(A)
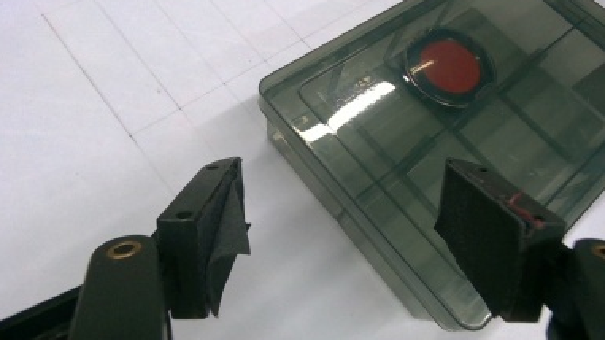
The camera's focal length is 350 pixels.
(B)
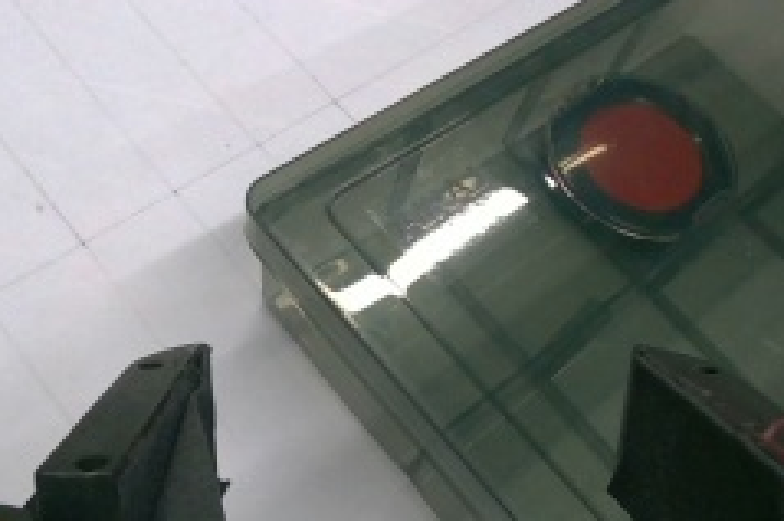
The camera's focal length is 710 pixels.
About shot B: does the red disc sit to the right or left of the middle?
right

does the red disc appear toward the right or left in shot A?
right

